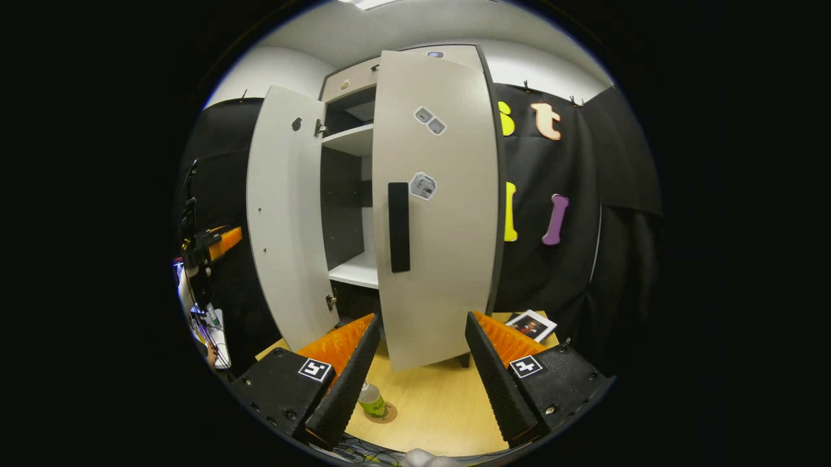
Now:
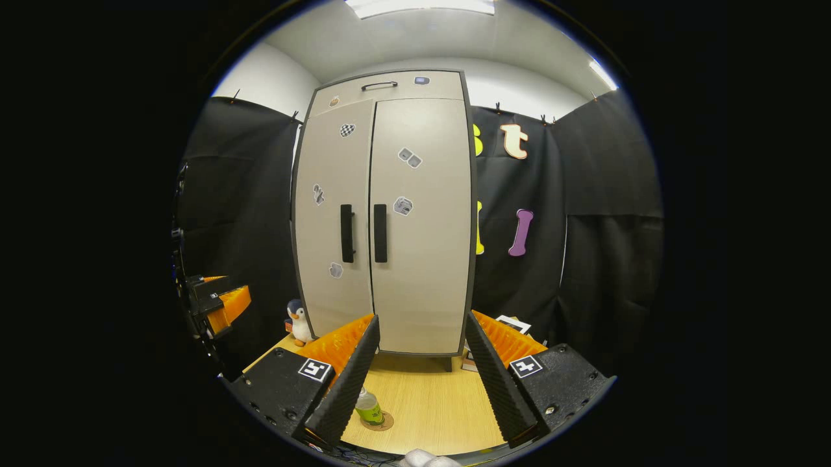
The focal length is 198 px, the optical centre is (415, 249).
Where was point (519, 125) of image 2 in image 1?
[550, 104]
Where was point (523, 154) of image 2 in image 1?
[557, 135]
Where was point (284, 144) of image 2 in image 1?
hidden
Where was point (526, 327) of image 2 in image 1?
[549, 323]
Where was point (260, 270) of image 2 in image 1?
hidden
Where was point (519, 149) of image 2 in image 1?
[552, 129]
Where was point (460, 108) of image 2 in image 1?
[480, 80]
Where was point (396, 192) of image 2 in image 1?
[416, 171]
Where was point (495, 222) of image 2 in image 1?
[529, 207]
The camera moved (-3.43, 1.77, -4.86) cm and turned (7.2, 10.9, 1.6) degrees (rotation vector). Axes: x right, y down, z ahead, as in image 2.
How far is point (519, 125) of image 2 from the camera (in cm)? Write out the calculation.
Same point in image 1: (550, 104)
Lens distortion: too large to triangulate
Depth by eye ≈ 86.9 cm
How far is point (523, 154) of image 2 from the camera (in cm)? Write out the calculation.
Same point in image 1: (557, 135)
Lens distortion: too large to triangulate
Depth by eye ≈ 91.4 cm
